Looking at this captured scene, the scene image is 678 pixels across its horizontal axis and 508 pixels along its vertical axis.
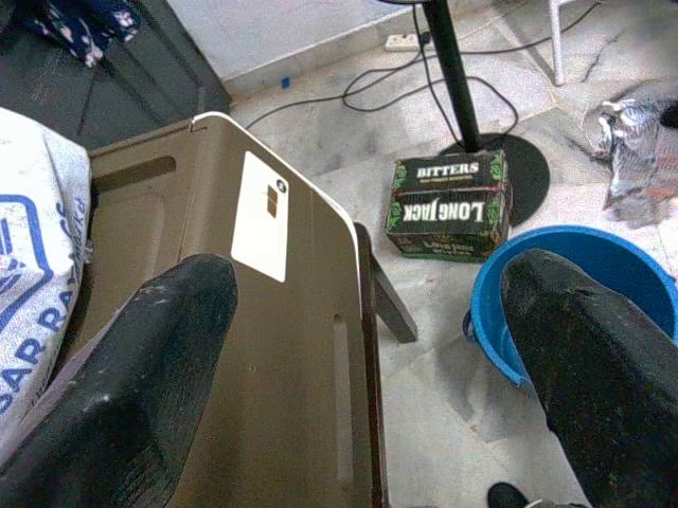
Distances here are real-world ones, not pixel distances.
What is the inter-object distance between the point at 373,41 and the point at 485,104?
449mm

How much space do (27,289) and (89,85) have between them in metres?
0.736

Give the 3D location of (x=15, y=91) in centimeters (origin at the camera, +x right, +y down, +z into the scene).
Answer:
(-51.3, -25.6, 67.3)

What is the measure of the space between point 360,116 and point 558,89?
0.511 meters

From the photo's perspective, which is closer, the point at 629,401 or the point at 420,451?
the point at 629,401

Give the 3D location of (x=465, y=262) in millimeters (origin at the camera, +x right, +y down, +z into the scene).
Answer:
(269, 19, 941)

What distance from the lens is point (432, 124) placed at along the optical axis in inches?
44.78

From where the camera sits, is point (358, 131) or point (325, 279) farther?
point (358, 131)

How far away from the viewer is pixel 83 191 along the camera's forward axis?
0.329 m

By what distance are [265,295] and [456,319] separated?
2.203 feet

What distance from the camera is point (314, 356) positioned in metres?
0.329

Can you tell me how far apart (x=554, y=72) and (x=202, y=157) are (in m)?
1.033

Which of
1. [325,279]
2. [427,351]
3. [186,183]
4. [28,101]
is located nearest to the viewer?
[186,183]

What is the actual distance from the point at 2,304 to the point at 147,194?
12.3cm

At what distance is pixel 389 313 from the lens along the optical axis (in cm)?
77.2

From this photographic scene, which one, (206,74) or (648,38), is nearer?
(648,38)

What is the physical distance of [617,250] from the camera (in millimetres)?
636

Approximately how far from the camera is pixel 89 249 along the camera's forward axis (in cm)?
32.2

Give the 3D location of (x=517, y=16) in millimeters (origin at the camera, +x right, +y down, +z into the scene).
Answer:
(492, -669, 1200)

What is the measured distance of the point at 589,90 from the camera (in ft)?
3.355

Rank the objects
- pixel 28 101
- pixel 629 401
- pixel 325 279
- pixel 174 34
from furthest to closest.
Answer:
pixel 174 34
pixel 28 101
pixel 325 279
pixel 629 401

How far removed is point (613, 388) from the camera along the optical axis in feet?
0.207

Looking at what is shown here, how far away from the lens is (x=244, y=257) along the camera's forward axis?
29.5cm
